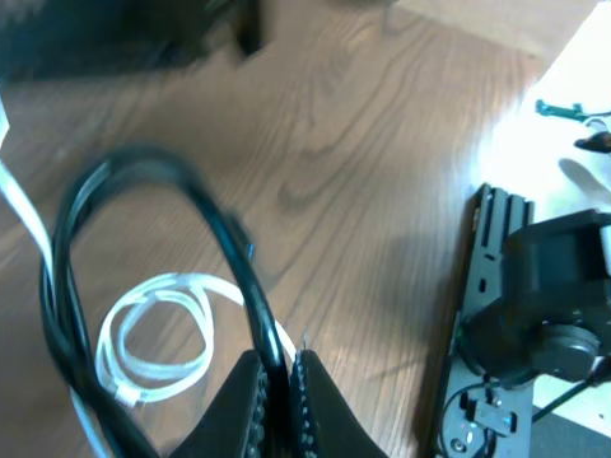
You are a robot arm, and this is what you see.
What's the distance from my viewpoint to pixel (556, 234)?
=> Approximately 10.4 in
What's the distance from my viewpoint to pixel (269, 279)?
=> Approximately 15.2 in
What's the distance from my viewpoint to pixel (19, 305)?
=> Approximately 12.9 in
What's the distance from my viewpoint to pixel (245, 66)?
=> Approximately 21.6 in
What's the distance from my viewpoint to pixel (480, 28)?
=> Approximately 27.1 in
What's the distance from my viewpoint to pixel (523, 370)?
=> Approximately 12.1 in
